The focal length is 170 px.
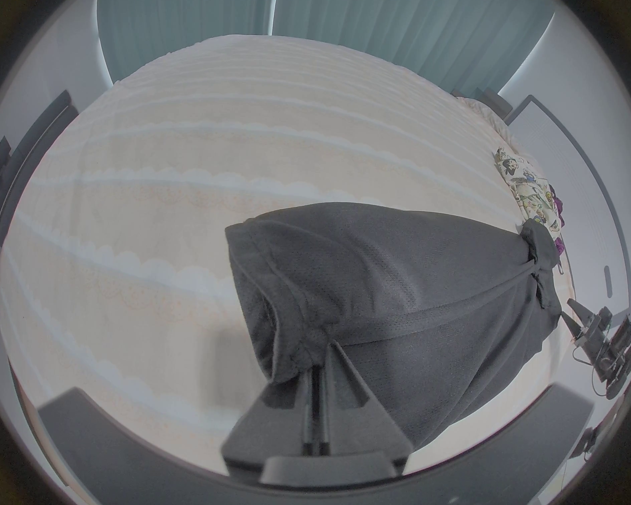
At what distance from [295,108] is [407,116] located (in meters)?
0.211

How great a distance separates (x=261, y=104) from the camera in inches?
6.44

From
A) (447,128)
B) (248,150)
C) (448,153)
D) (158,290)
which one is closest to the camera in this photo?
(158,290)

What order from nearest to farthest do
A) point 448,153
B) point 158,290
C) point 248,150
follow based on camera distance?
point 158,290 < point 248,150 < point 448,153

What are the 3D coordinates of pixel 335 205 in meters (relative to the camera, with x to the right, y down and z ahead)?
(0.014, -0.034, 0.124)

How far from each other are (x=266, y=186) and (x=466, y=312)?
0.200 metres

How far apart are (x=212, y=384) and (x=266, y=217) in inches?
4.14

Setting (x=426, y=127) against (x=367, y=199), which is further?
(x=426, y=127)

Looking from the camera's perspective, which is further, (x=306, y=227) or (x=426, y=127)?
(x=426, y=127)

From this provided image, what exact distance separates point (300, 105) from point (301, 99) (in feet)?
0.069

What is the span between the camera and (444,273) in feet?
0.409

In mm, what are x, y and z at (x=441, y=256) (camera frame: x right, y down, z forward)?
(109, 3, 130)

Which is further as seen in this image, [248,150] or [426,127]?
[426,127]

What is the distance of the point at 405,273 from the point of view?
0.114m

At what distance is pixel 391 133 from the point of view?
191 mm

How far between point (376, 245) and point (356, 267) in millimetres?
23

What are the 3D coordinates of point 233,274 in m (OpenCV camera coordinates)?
(-0.048, 0.013, 0.095)

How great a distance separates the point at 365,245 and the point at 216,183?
11.8 centimetres

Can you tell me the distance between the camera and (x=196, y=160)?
4.65 inches

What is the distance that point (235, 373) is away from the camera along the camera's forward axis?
0.076 metres

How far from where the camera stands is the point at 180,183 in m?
0.108

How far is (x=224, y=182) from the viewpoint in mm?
115

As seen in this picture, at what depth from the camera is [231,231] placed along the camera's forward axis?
0.341 feet
